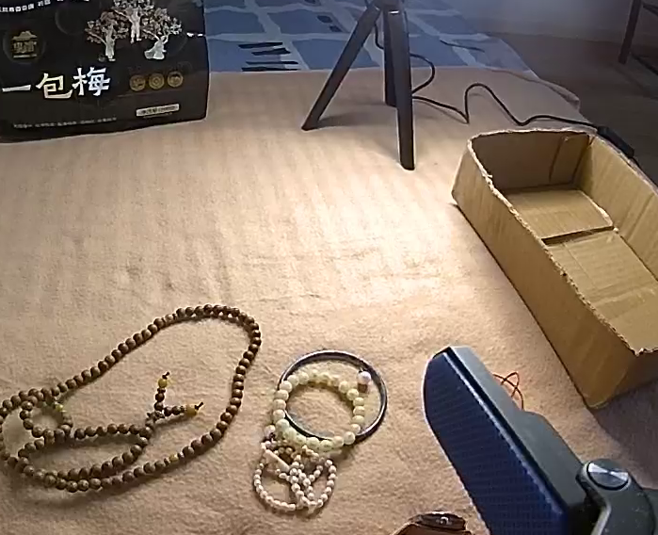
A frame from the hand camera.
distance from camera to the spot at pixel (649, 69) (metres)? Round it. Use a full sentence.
The spot at pixel (649, 69) is at a depth of 1.87 metres.
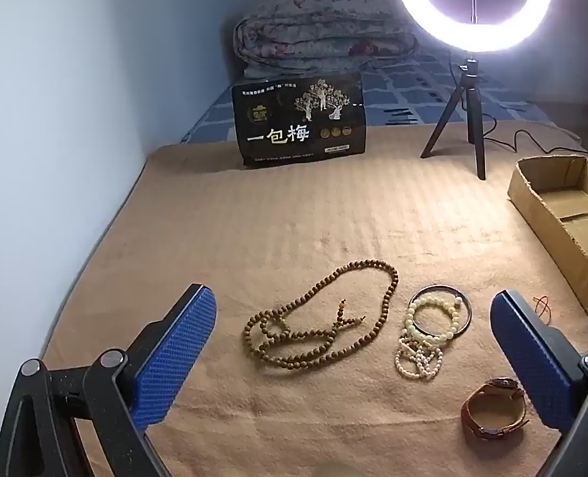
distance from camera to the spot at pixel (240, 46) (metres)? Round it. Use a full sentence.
The spot at pixel (240, 46) is at a depth of 1.08 metres.
